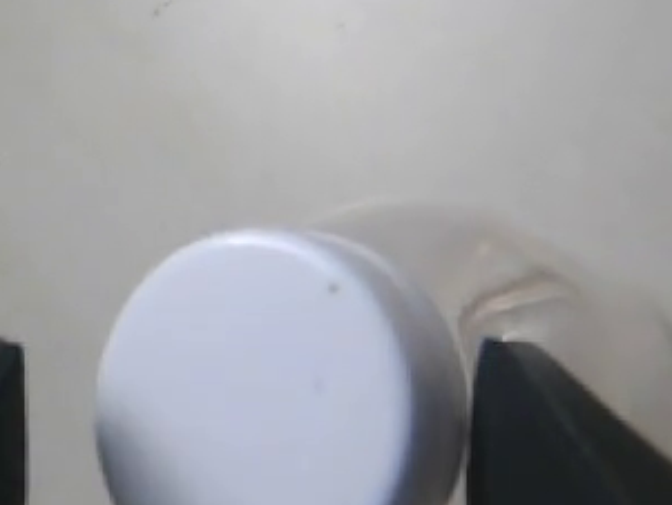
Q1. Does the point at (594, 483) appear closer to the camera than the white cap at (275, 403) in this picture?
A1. Yes.

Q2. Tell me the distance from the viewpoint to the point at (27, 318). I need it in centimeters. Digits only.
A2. 31.7

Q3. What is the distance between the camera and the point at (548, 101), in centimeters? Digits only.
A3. 26.4

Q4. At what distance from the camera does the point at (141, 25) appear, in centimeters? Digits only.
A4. 31.2

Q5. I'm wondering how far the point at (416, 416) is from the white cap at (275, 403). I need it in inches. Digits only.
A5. 0.6

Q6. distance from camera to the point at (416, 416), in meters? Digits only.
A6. 0.108

